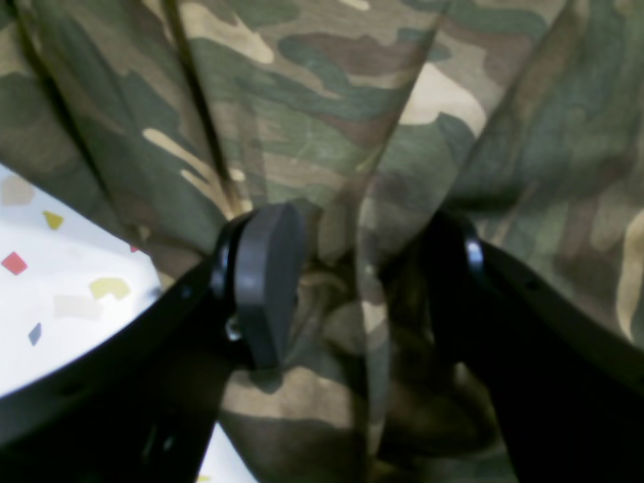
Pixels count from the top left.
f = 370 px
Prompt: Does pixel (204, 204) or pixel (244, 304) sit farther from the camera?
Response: pixel (204, 204)

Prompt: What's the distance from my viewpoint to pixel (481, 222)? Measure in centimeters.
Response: about 11.1 cm

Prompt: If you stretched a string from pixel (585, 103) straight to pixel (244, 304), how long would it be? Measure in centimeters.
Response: about 11.6 cm

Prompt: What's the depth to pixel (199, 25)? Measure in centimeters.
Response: about 11.4 cm

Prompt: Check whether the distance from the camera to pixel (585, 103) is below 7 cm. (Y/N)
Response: N

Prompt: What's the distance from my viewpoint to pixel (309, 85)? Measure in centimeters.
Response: about 11.4 cm

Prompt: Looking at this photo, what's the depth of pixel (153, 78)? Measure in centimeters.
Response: about 11.2 cm

